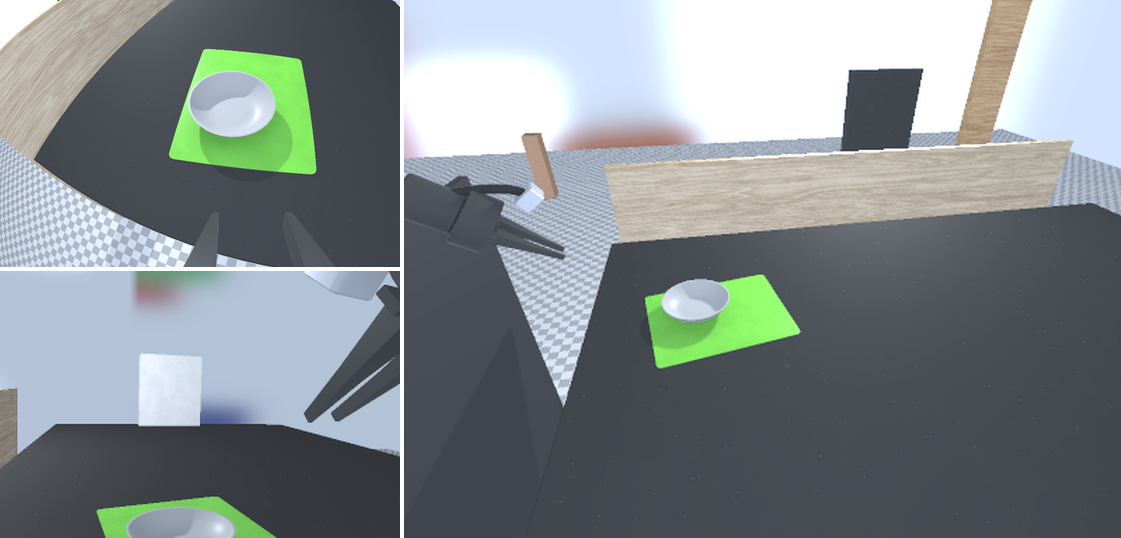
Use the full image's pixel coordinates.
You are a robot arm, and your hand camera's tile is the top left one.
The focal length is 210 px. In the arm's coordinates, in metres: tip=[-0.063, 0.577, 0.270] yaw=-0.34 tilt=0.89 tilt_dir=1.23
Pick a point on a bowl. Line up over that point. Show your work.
Bowl: pixel (231, 104)
Going straight down, the gripper lands at: (233, 243)
Error right in the picture ≈ -0.005 m
Error up in the picture ≈ 0.223 m
Picture right, in the arm's axes = (cos(yaw), sin(yaw)) = (cos(-0.34), sin(-0.34)) = (0.943, -0.333)
Picture up, in the arm's axes = (-sin(yaw), cos(yaw)) = (0.333, 0.943)
Move = error right · picture right + error up · picture up = -0.005 · (0.943, -0.333) + 0.223 · (0.333, 0.943) = (0.070, 0.212) m
New position = tip + move = (-0.063, 0.577) + (0.070, 0.212) = (0.007, 0.789) m
Length of the move = √(0.070² + 0.212²) = 0.223 m
Lined up to begin with (within 0.02 m)? 0.223 ≥ 0.02, so no
